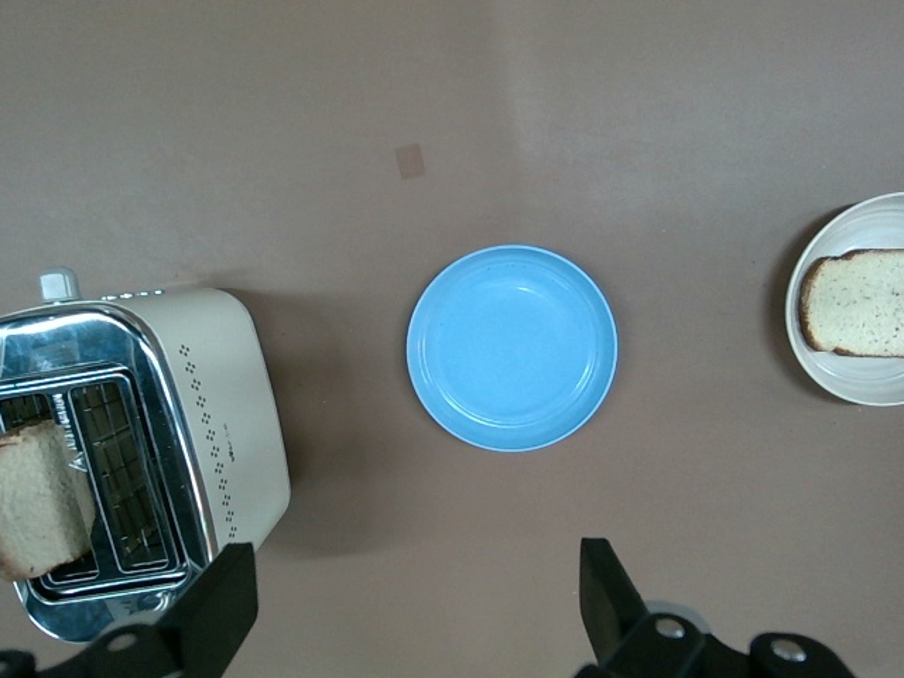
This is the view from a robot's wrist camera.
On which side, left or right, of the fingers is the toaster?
left
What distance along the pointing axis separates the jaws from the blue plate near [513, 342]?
37.2 centimetres
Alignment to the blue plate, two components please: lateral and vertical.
6.5 centimetres right, then 3.2 centimetres up
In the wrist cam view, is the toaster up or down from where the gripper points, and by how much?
2.2 centimetres up
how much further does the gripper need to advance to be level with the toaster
20.5 centimetres
